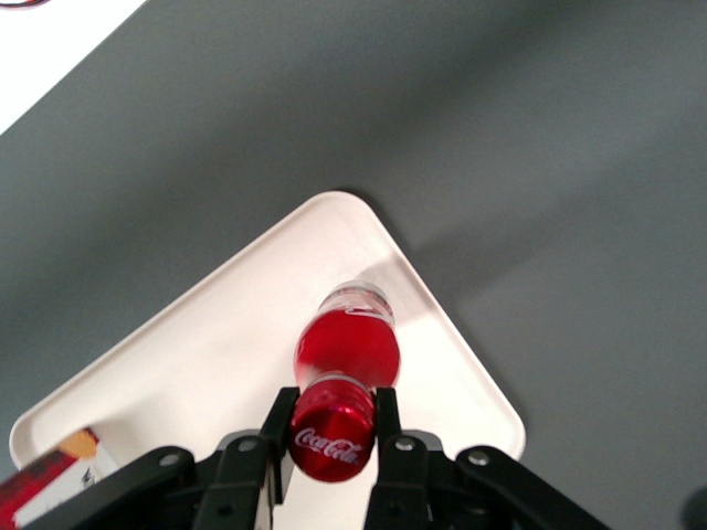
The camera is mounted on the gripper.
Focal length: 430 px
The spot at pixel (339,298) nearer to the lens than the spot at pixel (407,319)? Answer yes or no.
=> yes
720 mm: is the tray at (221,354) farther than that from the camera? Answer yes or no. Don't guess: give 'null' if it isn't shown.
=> no
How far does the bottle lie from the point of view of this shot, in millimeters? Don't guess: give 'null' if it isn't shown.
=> It's about 173 mm away.
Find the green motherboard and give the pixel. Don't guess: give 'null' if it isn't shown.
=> null
